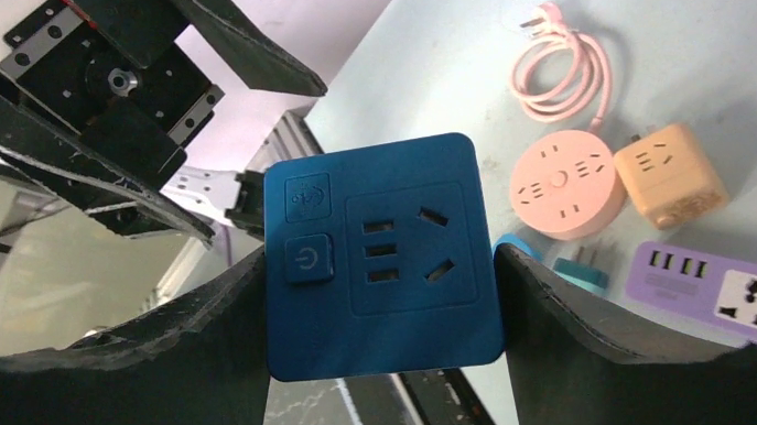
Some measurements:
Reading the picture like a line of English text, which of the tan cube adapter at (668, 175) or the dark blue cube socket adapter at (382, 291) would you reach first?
the dark blue cube socket adapter
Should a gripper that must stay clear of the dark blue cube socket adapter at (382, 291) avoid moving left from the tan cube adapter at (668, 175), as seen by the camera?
yes
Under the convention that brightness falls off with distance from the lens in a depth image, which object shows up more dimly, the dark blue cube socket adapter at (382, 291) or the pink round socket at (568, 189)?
the pink round socket
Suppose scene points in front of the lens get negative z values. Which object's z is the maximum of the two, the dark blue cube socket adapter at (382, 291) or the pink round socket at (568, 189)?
the dark blue cube socket adapter
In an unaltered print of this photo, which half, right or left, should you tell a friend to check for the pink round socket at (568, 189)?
right
